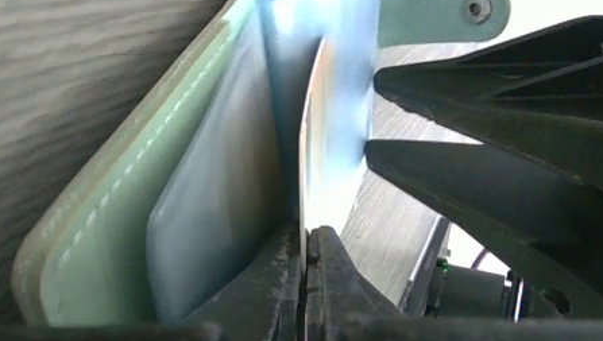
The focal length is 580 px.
Q1. Say the depth of the surface at (103,80). (Unit: centimetres)
A1. about 8 cm

Q2. The surface at (466,128) — depth (centimetres)?
A2. about 17 cm

Q3. So is the surface at (64,247) further from the camera than 17 cm, would you say? Yes or no?
A3. no

Q4. From the camera, how far is the surface at (50,115) (centimetres)?
A4. about 8 cm

Q5. Depth of the surface at (252,325) from the viewer (centimetres)?
A5. about 8 cm

Q6. Camera-to-surface at (514,235) range (centimetres)?
A6. about 17 cm

Q7. Estimate depth: the surface at (579,108). (Unit: centimetres)
A7. about 17 cm

Q8. What's the spatial distance between the surface at (252,325) and the surface at (103,80) (centimetres)?
A8. about 4 cm

